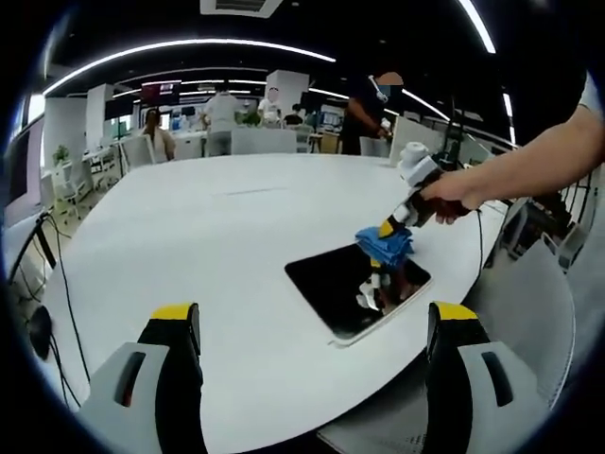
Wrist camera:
[request] I want to know how far the table at pixel column 189, row 236 is from the camera. Report lengths in m.
[reply] 0.380m
[request] Tell me the distance between the camera and the surface at column 264, row 142. Report lengths in m.
[reply] 1.237m
[request] What is the depth value of the surface at column 303, row 363 (m)?
[reply] 0.191m
[request] How far from the camera would you say the surface at column 232, row 106 is (m)?
[reply] 2.169m
